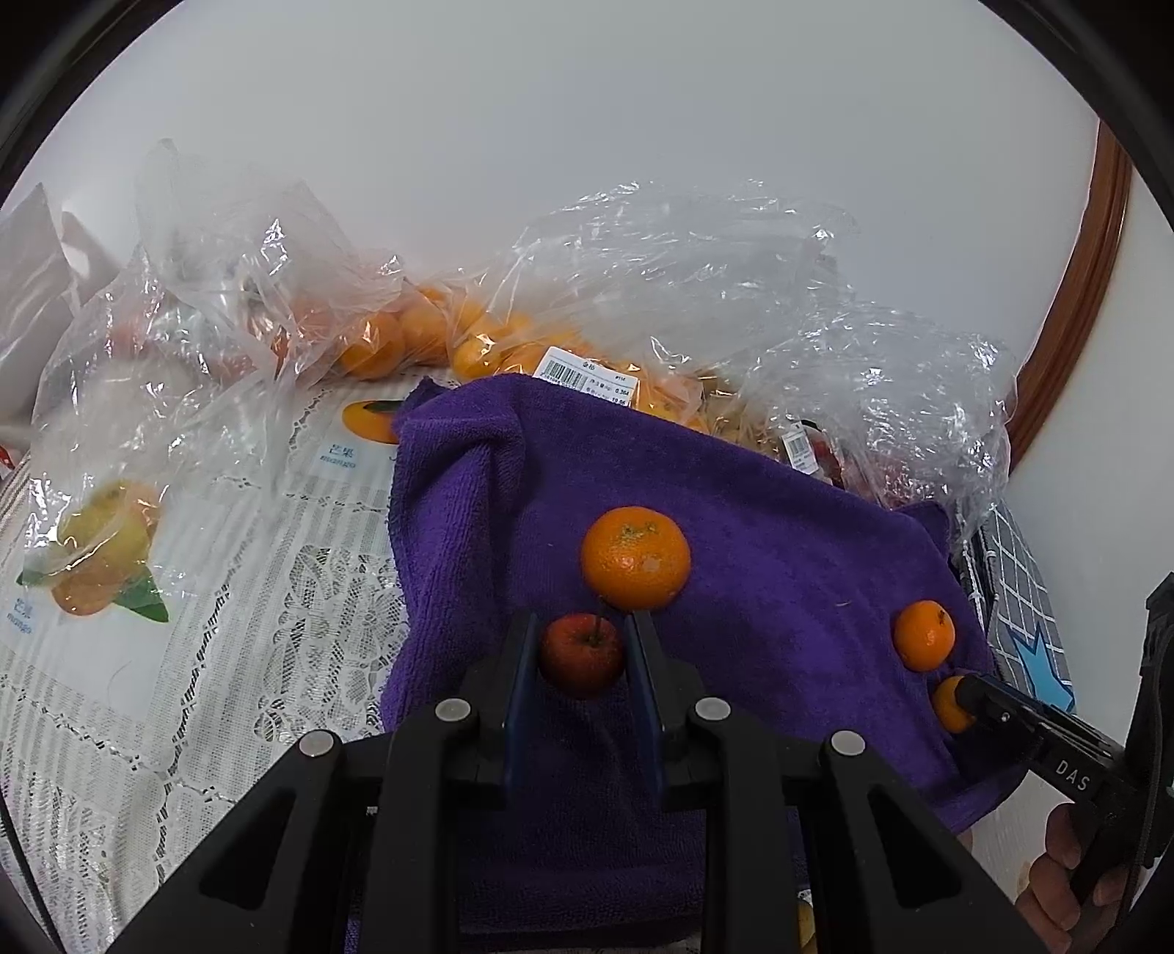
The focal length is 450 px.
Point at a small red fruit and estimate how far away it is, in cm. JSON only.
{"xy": [580, 650], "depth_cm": 11.1}
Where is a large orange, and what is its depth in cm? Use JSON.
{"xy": [633, 558], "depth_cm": 15.8}
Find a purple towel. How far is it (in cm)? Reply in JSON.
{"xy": [507, 465], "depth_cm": 17.4}
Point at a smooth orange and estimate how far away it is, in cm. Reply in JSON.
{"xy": [923, 630], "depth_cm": 19.4}
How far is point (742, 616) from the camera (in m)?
0.192
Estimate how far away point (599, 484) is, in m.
0.220
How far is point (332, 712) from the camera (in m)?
0.110
